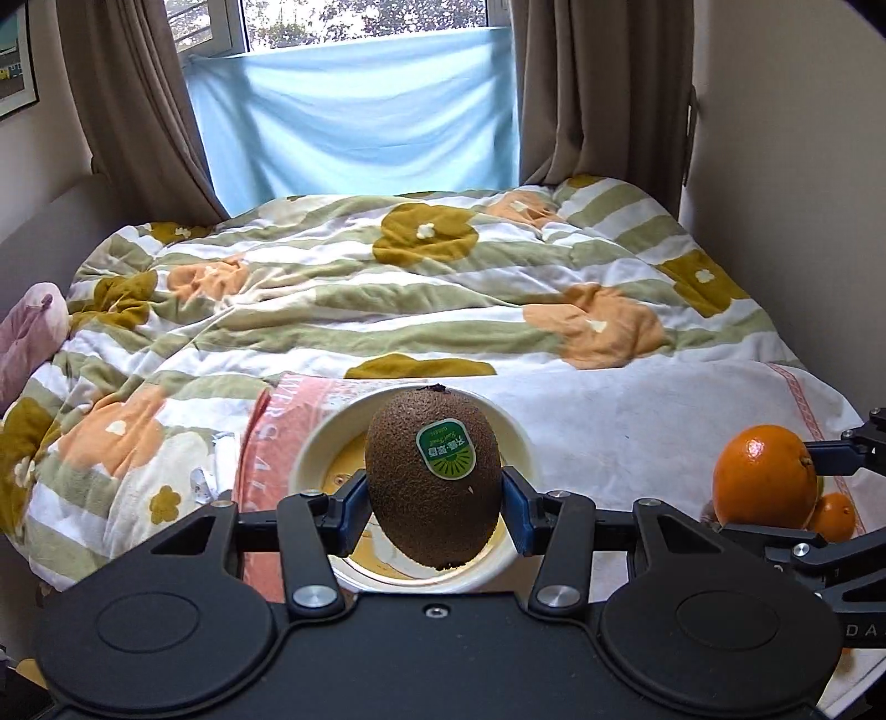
Q1. Tell me how wide the brown kiwi is. Answer in cm.
A1. ~4.5 cm

Q2. Ignore everything else; how wide is the green sticker? Answer in cm.
A2. ~1.7 cm

Q3. What would a ruler say the brown kiwi is, lengthwise? Answer in cm.
A3. ~6.4 cm

Q4. What distance is there between the brown kiwi located at (441, 521) and the orange located at (764, 473)? Answer in cm.
A4. ~13.8 cm

Q5. Give me the direct distance from the green sticker located at (444, 443) to the flowered quilt located at (580, 273). Answer in cm.
A5. ~82.4 cm

